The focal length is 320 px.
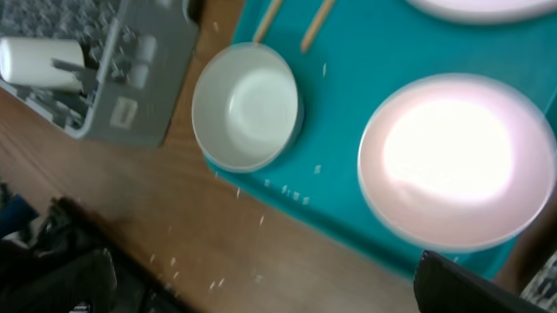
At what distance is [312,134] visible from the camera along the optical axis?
12.54 inches

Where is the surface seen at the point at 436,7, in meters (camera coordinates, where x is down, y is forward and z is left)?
(-0.121, 0.260, -0.128)

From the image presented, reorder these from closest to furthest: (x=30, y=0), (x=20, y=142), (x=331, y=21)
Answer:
(x=331, y=21), (x=30, y=0), (x=20, y=142)

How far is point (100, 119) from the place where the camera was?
32.8 centimetres

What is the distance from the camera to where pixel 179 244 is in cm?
39.5

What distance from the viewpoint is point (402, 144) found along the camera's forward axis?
0.867ft

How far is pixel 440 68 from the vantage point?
27.1 centimetres

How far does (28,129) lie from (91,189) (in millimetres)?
225

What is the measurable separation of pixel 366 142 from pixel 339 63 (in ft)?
0.320

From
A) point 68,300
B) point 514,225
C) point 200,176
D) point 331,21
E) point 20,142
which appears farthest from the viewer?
point 20,142

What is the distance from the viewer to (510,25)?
25.0 centimetres

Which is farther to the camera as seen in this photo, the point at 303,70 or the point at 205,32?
the point at 205,32

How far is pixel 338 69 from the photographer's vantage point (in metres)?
0.309

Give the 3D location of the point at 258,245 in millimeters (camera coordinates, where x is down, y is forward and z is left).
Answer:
(97, 346, 22)

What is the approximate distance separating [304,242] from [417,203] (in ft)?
0.378

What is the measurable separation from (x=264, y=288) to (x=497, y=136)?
10.06 inches

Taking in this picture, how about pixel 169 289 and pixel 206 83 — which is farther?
pixel 169 289

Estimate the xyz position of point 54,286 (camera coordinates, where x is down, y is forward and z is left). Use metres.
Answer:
(0.029, 0.069, 0.050)

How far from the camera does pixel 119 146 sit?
17.74 inches

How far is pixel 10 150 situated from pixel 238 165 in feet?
1.879

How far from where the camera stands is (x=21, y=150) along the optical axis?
0.576 m

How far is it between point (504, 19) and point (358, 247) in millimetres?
214

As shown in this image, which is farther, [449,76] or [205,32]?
[205,32]
